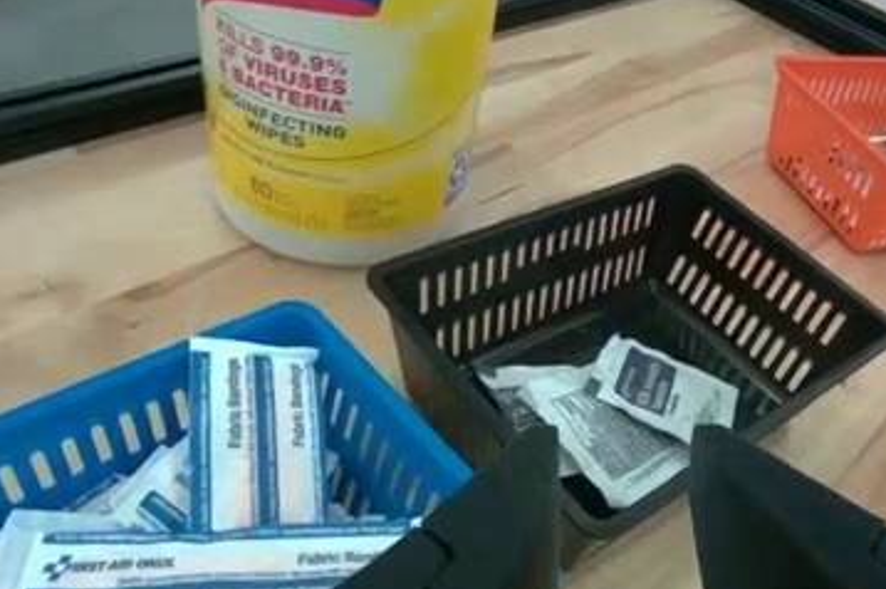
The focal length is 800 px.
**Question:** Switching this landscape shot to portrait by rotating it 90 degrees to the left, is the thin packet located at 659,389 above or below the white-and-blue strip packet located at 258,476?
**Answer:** above

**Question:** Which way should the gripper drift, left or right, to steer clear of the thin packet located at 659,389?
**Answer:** left

